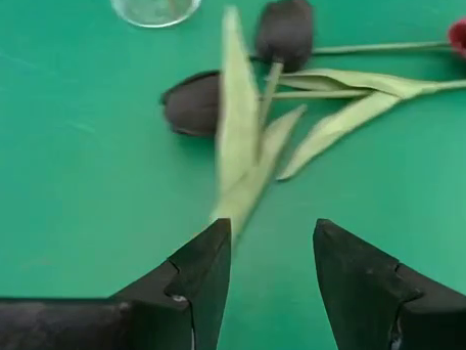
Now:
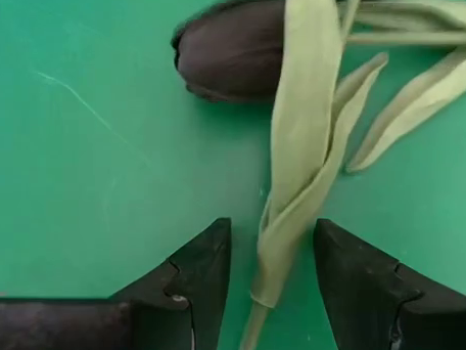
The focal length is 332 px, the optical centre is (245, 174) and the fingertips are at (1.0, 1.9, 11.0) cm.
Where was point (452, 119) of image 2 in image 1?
[350, 145]
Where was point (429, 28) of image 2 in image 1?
[329, 87]
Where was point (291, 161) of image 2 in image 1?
[230, 165]
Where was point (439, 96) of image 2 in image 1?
[335, 129]
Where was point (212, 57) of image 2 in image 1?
[184, 108]
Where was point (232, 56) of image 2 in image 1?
[197, 107]
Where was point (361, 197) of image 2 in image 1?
[289, 197]
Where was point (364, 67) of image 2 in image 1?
[290, 112]
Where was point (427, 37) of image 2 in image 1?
[326, 93]
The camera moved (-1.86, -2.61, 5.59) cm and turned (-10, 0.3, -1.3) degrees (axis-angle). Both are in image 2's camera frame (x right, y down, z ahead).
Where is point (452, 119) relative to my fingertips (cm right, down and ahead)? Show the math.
Match in image 1: (350, 145)
Lens distortion: small
Without the rotation = (350, 145) rotated by (10, -0.3, 1.3) degrees = (353, 88)
Parallax in x = 353 − 452 = -99 px
Pixels from centre = 353 − 245 = 108 px
Depth = (focal length × move right − pixels from centre × move ahead) ÷ parallax = (332 × (-1.86) − 108 × 5.59) ÷ (-99) = (-617.52 − 603.72) ÷ (-99) = -1221.24 ÷ (-99) = 12.3 cm
Right of the camera = (x − centre x) × depth ÷ focal length = (452 − 245) × 12.3 ÷ 332 = 7.7 cm
Down from the camera = (y − centre y) × depth ÷ focal length = (119 − 174) × 12.3 ÷ 332 = -2.0 cm
From the fingertips = (right, down, depth) − fingertips = (7.7, -2.0, 12.3) − (1.0, 1.9, 11.0) = (6.7, -3.9, 1.3) cm
If I closed now, would that point be between the fingertips? no
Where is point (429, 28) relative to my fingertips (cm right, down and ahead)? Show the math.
Match in image 1: (329, 87)
Lens distortion: small
Without the rotation = (329, 87) rotated by (10, -0.3, 1.3) degrees = (335, 24)
Parallax in x = 335 − 429 = -94 px
Pixels from centre = 335 − 245 = 90 px
Depth = (focal length × move right − pixels from centre × move ahead) ÷ parallax = (332 × (-1.86) − 90 × 5.59) ÷ (-94) = (-617.52 − 503.1) ÷ (-94) = -1120.62 ÷ (-94) = 11.9 cm
Right of the camera = (x − centre x) × depth ÷ focal length = (429 − 245) × 11.9 ÷ 332 = 6.6 cm
Down from the camera = (y − centre y) × depth ÷ focal length = (28 − 174) × 11.9 ÷ 332 = -5.2 cm
From the fingertips = (right, down, depth) − fingertips = (6.6, -5.2, 11.9) − (1.0, 1.9, 11.0) = (5.6, -7.1, 0.9) cm
If I closed now, would that point be between the fingertips? no
